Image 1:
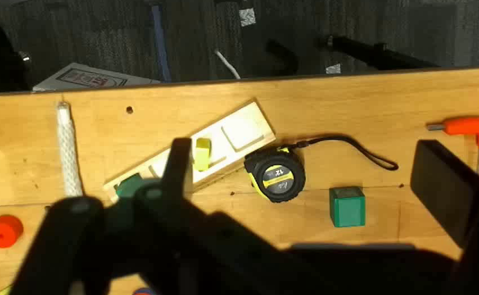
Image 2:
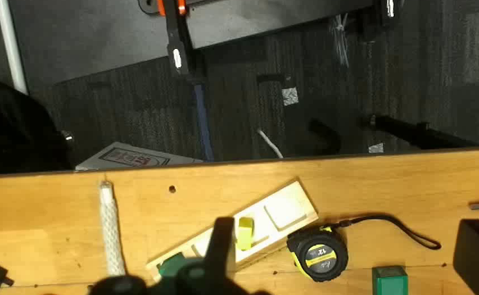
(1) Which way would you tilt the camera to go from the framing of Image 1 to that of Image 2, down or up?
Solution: Up
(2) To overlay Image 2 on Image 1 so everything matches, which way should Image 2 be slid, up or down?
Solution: Up
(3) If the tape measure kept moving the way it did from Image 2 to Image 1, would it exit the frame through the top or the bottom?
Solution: The top
